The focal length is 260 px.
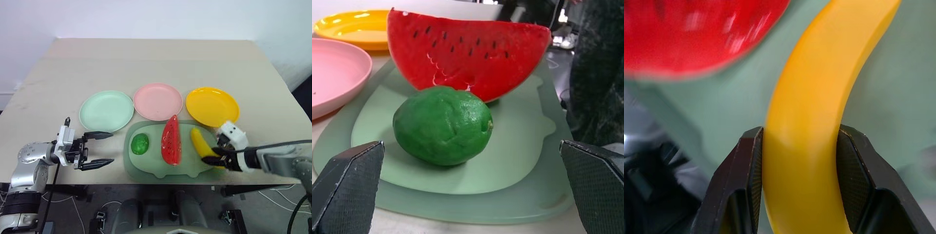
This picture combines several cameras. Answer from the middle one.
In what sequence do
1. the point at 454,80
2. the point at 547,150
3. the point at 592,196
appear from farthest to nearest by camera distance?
the point at 454,80
the point at 547,150
the point at 592,196

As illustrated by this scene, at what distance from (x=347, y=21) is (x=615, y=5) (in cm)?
80.5

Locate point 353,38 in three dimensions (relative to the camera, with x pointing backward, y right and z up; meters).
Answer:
(-0.405, -0.182, 0.126)

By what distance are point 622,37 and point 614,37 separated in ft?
0.08

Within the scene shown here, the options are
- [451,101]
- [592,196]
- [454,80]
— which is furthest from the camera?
[454,80]

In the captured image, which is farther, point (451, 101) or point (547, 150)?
point (547, 150)

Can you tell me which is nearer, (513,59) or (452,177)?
(452,177)

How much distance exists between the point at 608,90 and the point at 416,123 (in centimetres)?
92.0

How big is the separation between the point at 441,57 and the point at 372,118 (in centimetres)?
8.6

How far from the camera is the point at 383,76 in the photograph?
11.83 inches

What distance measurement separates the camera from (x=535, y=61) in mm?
237

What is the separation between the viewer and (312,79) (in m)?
0.28

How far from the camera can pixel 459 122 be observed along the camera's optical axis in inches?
6.15

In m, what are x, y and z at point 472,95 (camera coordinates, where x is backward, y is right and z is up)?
(-0.173, 0.003, 0.014)

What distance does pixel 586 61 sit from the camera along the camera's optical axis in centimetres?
93.2

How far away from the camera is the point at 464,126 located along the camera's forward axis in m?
0.16

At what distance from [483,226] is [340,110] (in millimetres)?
170

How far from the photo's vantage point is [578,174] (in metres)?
0.09

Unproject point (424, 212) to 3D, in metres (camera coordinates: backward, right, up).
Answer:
(-0.156, -0.027, -0.059)

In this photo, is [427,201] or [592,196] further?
[427,201]

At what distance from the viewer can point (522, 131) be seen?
234 millimetres

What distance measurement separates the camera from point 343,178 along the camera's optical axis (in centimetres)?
6.5

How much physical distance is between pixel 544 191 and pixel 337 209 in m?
0.15
